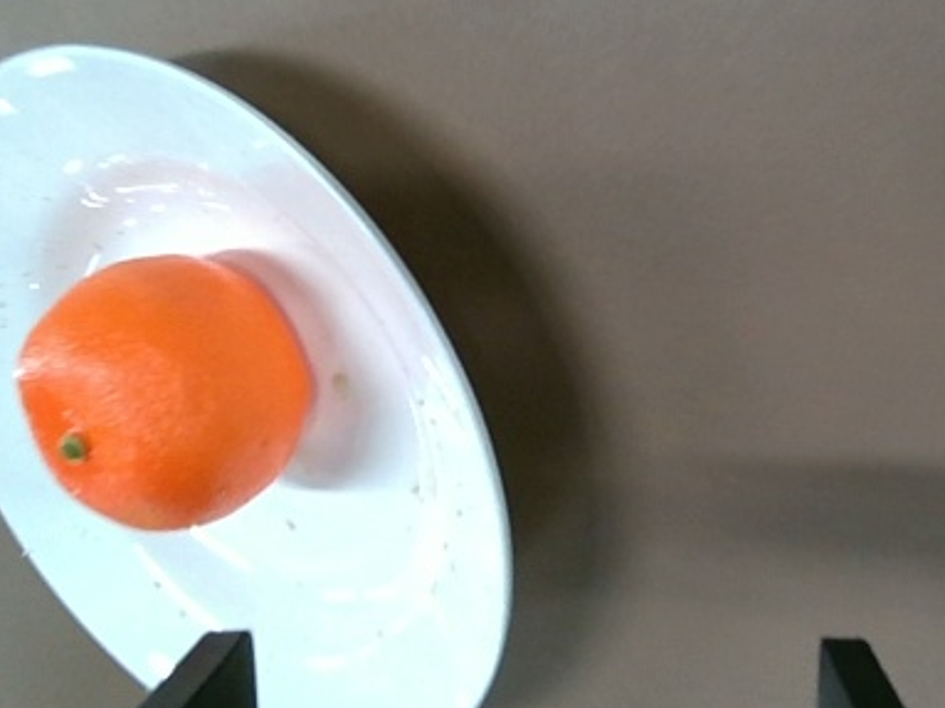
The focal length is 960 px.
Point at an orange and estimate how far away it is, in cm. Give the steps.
Location: (166, 376)
Endpoints: (96, 274), (236, 507)
Apparent size = sqrt((236 - 96)^2 + (507 - 274)^2) = 272 px
True size: about 7.1 cm
Distance from the camera = focal length * true size / apparent size = 960 * 7.1 / 272 = 25.1 cm
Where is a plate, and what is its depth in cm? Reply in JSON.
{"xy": [85, 159], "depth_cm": 26.9}
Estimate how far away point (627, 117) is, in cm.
21.1
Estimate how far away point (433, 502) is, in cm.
26.4
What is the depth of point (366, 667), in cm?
28.8
